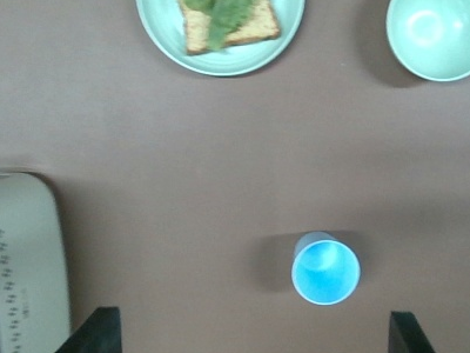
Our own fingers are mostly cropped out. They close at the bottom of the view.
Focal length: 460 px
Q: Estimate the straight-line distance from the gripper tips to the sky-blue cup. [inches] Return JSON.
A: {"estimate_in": 17.3}
